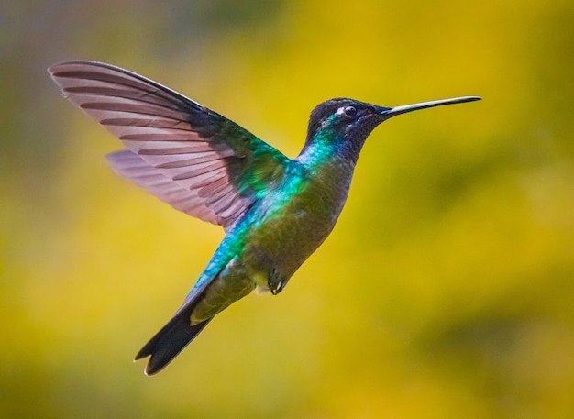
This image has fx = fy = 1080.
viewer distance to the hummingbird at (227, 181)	30.6 centimetres
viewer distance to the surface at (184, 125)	28.5 centimetres
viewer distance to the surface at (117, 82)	25.9 centimetres
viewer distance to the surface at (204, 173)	30.2 centimetres
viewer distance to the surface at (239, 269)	30.5 centimetres
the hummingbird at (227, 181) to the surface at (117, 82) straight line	5.7 centimetres
